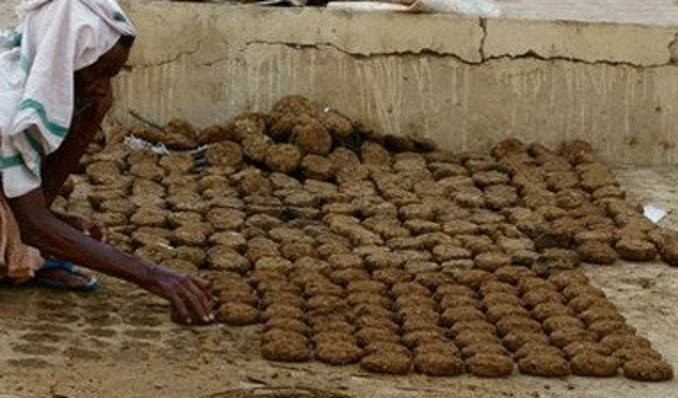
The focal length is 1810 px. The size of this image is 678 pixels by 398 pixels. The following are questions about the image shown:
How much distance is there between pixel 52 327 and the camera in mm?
5213

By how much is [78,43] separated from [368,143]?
227cm

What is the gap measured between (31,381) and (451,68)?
120 inches

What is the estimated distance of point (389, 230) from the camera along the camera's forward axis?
6.24 meters

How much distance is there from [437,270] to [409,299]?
0.40m

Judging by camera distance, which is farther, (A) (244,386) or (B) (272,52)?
(B) (272,52)

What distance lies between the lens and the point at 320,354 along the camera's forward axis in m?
5.07

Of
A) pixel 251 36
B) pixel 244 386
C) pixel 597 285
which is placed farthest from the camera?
pixel 251 36

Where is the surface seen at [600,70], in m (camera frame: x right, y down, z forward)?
(1.06, -0.52, 7.37)

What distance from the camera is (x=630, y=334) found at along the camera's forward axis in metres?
5.33

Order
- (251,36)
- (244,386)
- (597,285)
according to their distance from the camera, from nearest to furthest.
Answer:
(244,386) < (597,285) < (251,36)

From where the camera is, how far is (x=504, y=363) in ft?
16.5

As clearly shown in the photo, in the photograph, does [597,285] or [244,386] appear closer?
[244,386]

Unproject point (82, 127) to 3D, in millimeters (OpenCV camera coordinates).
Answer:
(-764, -214, 5381)

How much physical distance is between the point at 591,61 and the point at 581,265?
1.49 meters

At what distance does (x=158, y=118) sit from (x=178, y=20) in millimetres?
403

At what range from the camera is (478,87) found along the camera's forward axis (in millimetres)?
7349

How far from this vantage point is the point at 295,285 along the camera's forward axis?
564 centimetres

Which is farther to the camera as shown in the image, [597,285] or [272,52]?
[272,52]

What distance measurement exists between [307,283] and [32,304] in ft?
2.81

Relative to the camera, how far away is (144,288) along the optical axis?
5196 mm

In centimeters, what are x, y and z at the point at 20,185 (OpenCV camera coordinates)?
(-89, -4, 505)

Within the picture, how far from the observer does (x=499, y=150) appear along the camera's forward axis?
7226 millimetres
